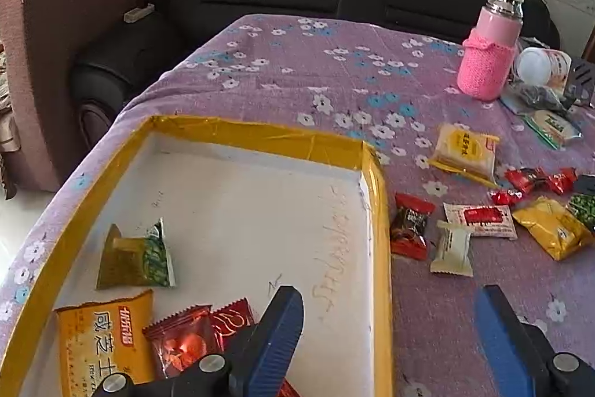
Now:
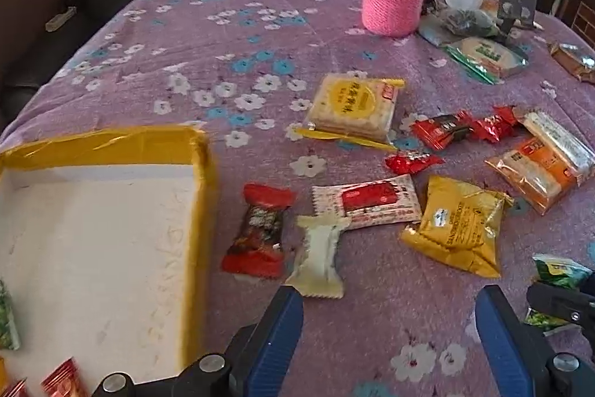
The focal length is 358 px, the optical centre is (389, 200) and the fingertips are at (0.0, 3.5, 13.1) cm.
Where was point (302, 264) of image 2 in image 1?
[445, 252]
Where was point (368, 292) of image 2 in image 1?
[484, 279]
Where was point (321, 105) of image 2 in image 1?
[445, 145]
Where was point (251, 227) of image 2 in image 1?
[407, 222]
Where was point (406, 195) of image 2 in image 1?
[507, 219]
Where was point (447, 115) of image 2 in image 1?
[529, 168]
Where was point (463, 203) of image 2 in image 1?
[549, 227]
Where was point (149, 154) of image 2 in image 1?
[316, 154]
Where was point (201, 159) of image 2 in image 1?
[377, 167]
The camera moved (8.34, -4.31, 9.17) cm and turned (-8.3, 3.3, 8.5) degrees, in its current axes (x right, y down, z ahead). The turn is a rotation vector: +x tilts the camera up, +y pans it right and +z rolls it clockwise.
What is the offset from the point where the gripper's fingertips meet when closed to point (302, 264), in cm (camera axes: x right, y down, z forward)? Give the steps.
In image 1: (445, 252)
Lens distortion: small
Corrected for the turn = (445, 252) rotated by (8.3, -3.3, -8.5) degrees = (427, 193)
Disparity in x = 427 - 302 = 125 px
Pixels from centre = 427 - 389 = 38 px
Depth = (focal length * move right - pixels from centre * move ahead) / disparity = (358 * 8.34 - 38 * 9.17) / 125 = (2985.72 - 348.46) / 125 = 2637.26 / 125 = 21.1 cm
Right of the camera ≈ -5.3 cm
Down from the camera ≈ 3.9 cm
From the fingertips = (right, down, depth) - fingertips = (-5.3, 3.9, 21.1) - (0.0, 3.5, 13.1) = (-5.3, 0.4, 8.0) cm
Between the fingers? no
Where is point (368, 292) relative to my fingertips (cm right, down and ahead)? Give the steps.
In image 1: (484, 279)
Lens distortion: too large to triangulate
Depth by eye ≈ 21.2 cm
Right of the camera ≈ -1.3 cm
Down from the camera ≈ 5.6 cm
From the fingertips = (right, down, depth) - fingertips = (-1.3, 5.6, 21.2) - (0.0, 3.5, 13.1) = (-1.3, 2.1, 8.1) cm
Between the fingers? no
